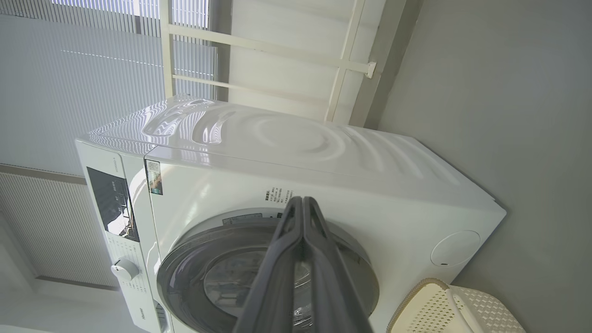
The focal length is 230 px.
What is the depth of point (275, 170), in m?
0.382
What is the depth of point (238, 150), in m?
0.418
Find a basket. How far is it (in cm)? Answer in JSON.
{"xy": [426, 315], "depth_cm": 49.7}
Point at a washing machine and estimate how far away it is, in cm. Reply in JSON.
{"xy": [198, 165], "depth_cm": 35.5}
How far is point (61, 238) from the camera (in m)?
1.518
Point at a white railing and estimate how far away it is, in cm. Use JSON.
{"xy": [342, 63], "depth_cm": 97.5}
